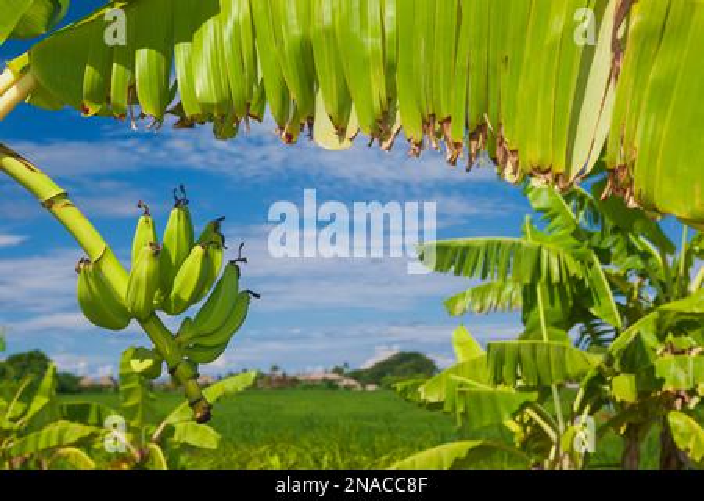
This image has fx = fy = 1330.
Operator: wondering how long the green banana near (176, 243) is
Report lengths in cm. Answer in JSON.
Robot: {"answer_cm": 16.1}
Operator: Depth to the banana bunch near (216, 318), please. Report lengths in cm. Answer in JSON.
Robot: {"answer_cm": 189.6}
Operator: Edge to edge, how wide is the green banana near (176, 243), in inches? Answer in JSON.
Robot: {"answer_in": 1.6}
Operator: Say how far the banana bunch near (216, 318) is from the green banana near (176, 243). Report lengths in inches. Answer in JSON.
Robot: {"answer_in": 4.8}
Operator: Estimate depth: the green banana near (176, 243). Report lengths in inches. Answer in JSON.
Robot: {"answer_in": 74.9}
